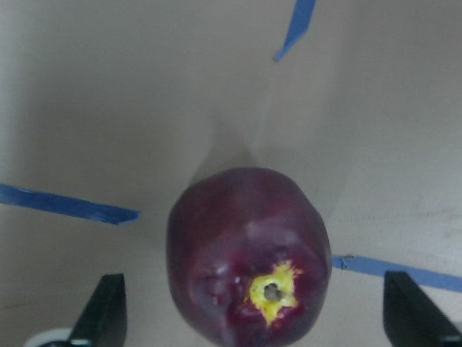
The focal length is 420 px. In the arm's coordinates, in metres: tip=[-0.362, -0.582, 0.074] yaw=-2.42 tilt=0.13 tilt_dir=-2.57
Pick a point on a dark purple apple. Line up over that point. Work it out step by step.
Dark purple apple: pixel (249, 255)
Spot straight below the gripper: (251, 281)
Offset right in the picture ≈ -0.001 m
Offset up in the picture ≈ 0.010 m
Picture right, in the arm's axes = (cos(yaw), sin(yaw)) = (cos(-2.42), sin(-2.42)) = (-0.751, -0.661)
Picture up, in the arm's axes = (-sin(yaw), cos(yaw)) = (0.661, -0.751)
Move = offset right * picture right + offset up * picture up = -0.001 * (-0.751, -0.661) + 0.010 * (0.661, -0.751) = (0.007, -0.007) m
Goal = tip + move = (-0.362, -0.582) + (0.007, -0.007) = (-0.355, -0.589) m
Distance to move = sqrt(0.007^2 + (-0.007)^2) = 0.010 m
Already lined up (within 0.02 m)? 0.010 < 0.02, so yes
